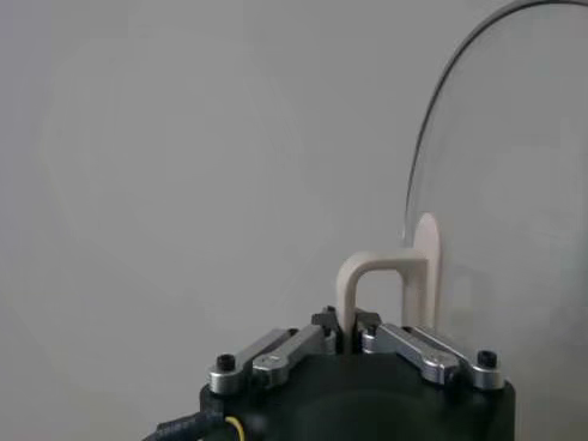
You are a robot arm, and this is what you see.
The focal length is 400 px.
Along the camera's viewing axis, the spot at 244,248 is 0.645 metres out.
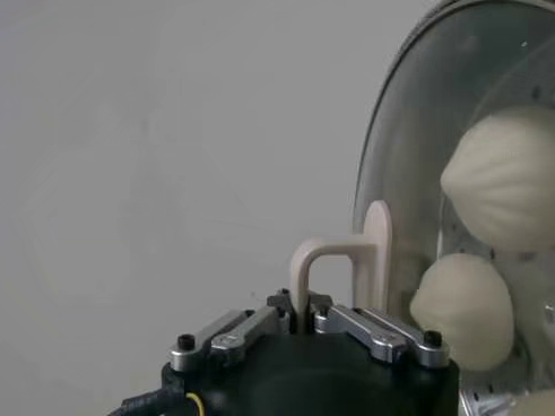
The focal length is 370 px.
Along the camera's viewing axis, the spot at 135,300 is 0.486 metres out.
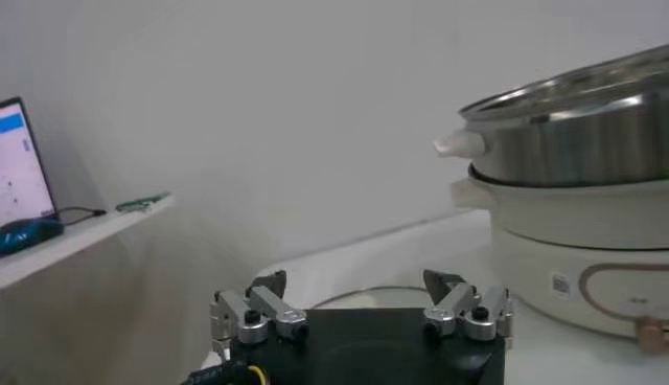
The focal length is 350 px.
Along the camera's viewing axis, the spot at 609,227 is 0.269 metres out.
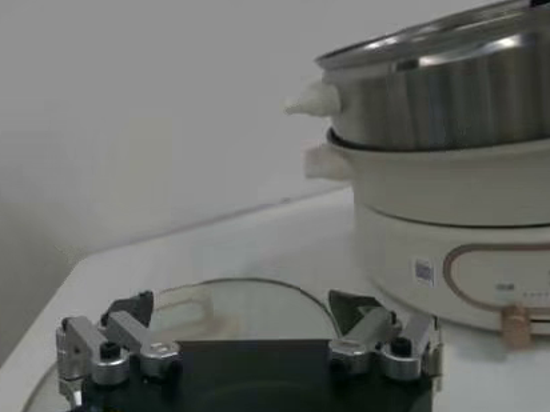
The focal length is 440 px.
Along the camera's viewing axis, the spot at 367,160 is 0.354 metres out.
